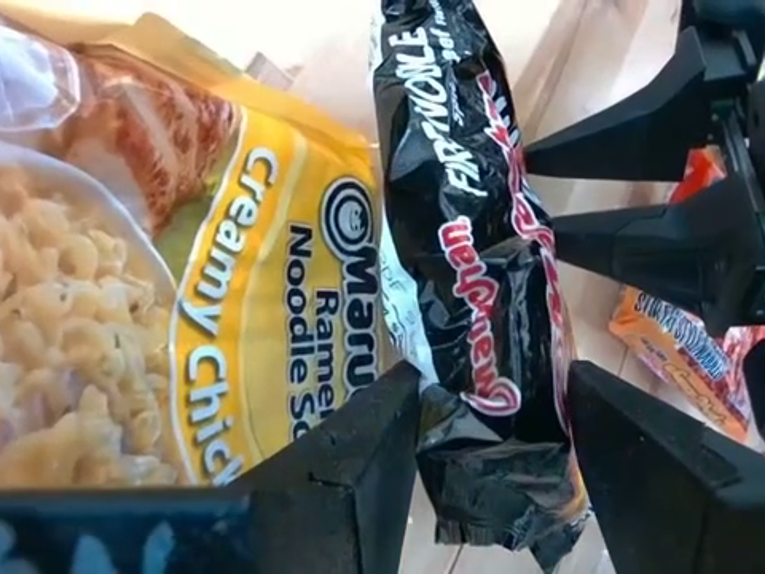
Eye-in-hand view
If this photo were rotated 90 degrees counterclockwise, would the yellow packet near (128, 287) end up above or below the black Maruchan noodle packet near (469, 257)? below
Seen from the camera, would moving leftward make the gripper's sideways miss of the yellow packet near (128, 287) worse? no
